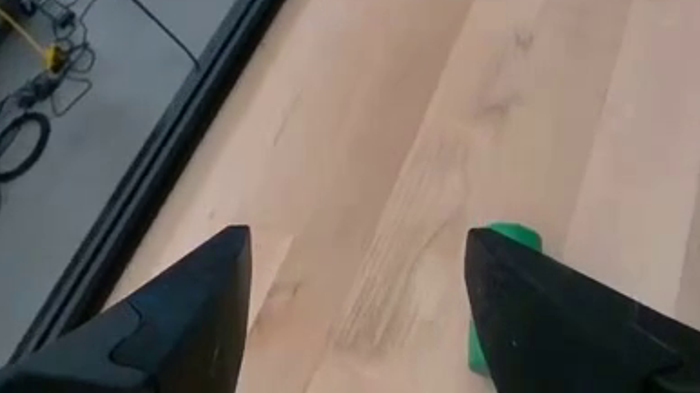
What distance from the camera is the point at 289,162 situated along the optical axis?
1.225 feet

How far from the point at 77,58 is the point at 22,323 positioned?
1.19m

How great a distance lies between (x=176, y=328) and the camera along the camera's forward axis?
68 mm

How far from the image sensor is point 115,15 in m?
2.42

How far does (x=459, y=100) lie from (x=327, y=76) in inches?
3.91

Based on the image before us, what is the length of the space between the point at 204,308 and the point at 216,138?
0.35 meters

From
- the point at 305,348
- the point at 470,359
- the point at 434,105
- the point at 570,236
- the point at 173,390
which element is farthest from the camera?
the point at 434,105

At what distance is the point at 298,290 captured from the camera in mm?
322

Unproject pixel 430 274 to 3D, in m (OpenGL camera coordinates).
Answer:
(0.039, -0.038, -0.297)

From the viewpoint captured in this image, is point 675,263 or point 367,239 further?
point 367,239

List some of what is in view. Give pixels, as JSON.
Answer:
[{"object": "green block", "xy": [515, 234]}]

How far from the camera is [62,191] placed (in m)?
1.93

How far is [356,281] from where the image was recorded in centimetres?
31.2

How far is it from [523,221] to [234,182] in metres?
0.18

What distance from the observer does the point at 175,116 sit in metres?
0.41

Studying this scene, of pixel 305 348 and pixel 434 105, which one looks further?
pixel 434 105

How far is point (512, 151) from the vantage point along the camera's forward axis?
31.5 centimetres

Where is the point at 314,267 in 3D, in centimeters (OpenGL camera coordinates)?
(-2.0, -3.8, -32.6)
